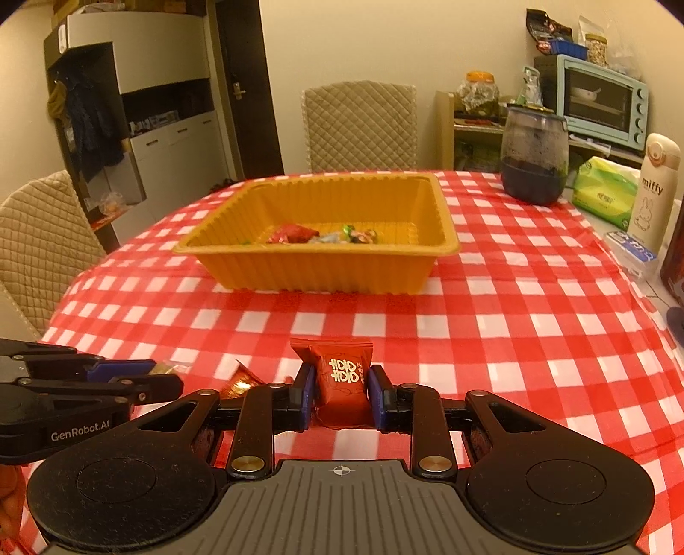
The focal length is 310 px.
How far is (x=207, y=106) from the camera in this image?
258.4 centimetres

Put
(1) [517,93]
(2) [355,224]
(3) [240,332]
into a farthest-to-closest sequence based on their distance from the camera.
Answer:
1. (1) [517,93]
2. (2) [355,224]
3. (3) [240,332]

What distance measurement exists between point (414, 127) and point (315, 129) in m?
0.376

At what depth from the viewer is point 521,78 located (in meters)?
0.981

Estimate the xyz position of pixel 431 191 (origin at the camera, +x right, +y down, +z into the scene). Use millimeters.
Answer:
(109, -126, 364)

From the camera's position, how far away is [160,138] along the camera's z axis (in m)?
2.021

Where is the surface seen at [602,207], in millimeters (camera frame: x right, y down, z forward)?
(467, -156, 412)

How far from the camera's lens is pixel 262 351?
26.9 cm

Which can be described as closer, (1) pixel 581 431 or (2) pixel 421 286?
(1) pixel 581 431

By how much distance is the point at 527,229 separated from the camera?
0.398m

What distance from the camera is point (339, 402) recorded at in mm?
112

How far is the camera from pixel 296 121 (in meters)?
1.321

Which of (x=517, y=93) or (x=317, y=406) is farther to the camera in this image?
(x=517, y=93)

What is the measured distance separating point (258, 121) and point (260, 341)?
3215 mm

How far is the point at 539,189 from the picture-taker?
1.441 feet

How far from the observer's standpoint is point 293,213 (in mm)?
455

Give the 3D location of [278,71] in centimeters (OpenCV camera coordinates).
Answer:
(-29.1, -102.7, 118.1)

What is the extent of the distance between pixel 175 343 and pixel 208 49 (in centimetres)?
336.5

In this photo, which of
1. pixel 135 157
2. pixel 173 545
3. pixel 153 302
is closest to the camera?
pixel 173 545

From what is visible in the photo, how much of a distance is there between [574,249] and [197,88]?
129.63 inches

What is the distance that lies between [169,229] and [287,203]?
0.833 feet

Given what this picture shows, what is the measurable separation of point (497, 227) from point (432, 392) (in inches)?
15.25
